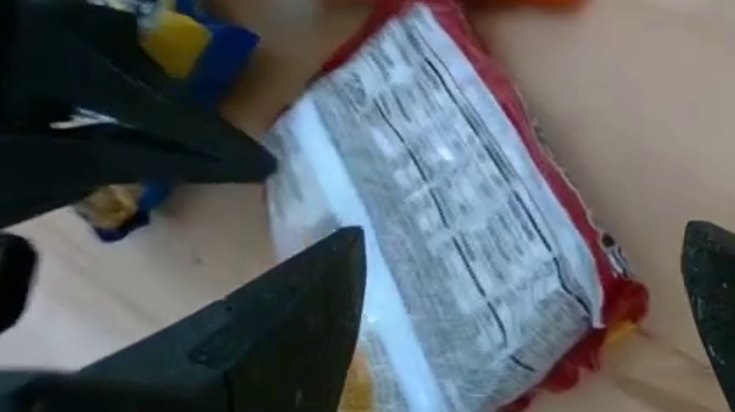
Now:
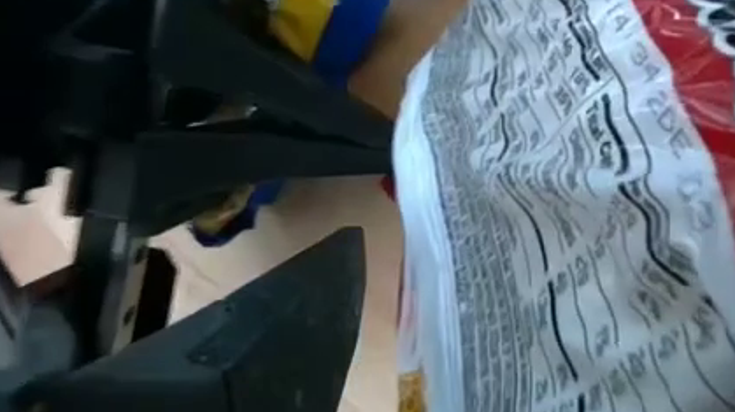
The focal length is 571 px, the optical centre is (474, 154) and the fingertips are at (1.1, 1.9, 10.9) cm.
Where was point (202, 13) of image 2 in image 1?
[69, 37]
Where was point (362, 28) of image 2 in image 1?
[233, 60]
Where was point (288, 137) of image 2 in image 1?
[159, 150]
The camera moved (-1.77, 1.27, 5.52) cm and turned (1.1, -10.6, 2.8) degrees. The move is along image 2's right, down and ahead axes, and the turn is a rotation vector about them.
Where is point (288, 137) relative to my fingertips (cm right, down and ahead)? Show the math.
In image 1: (159, 150)
Lens distortion: small
Without the rotation = (159, 150) rotated by (-1.1, 10.6, -2.8) degrees = (286, 173)
Parallax in y = 173 - 137 = 36 px
Pixels from centre = 173 - 154 = 19 px
Depth = (focal length * move down - pixels from centre * move ahead) / parallax = (571 * 1.27 - 19 * 5.52) / 36 = (725.17 - 104.88) / 36 = 620.29 / 36 = 17.2 cm
Right of the camera = (x - centre x) * depth / focal length = (288 - 474) * 17.2 / 571 = -5.6 cm
Down from the camera = (y - centre y) * depth / focal length = (137 - 154) * 17.2 / 571 = -0.5 cm
Offset = (right, down, depth) - fingertips = (-5.6, -0.5, 17.2) - (1.1, 1.9, 10.9) = (-6.7, -2.4, 6.3) cm
Between the fingers? no
